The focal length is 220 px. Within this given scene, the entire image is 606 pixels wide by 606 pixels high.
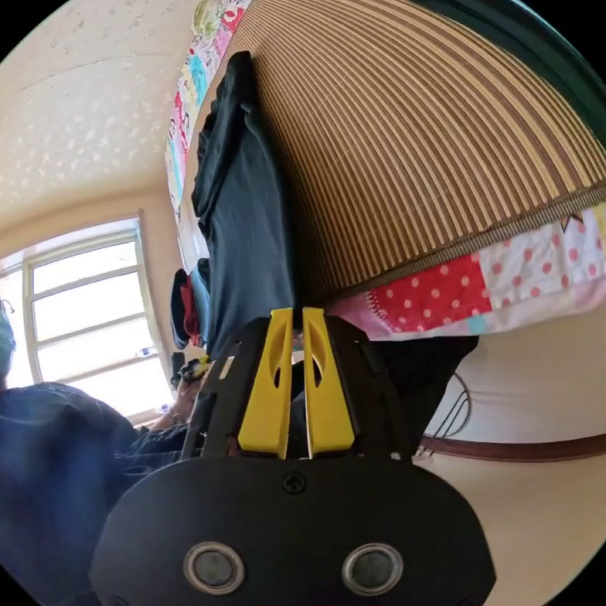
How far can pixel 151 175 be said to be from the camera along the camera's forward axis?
5.351 feet

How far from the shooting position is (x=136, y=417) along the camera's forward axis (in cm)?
159.3

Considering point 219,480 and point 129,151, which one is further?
point 129,151

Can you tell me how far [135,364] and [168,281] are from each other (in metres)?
0.904

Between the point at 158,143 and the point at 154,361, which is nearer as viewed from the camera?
the point at 158,143

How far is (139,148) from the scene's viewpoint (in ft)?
4.136

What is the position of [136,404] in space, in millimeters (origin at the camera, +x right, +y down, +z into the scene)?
(-1675, 1003, 1648)

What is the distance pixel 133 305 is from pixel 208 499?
245.4cm

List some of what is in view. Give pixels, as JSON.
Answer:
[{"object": "shirt", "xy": [244, 207]}, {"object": "mat", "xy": [424, 131]}]

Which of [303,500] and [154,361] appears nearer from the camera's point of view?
[303,500]

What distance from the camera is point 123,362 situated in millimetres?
1655

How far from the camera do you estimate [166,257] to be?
6.001 ft

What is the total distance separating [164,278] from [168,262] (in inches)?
6.40

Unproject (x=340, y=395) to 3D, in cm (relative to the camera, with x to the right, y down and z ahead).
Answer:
(1.4, 3.3, 7.3)

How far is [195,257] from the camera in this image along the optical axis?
101.1cm

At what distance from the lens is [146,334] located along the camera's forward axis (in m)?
1.835

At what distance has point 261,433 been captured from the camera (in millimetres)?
60

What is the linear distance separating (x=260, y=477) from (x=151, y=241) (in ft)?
7.687
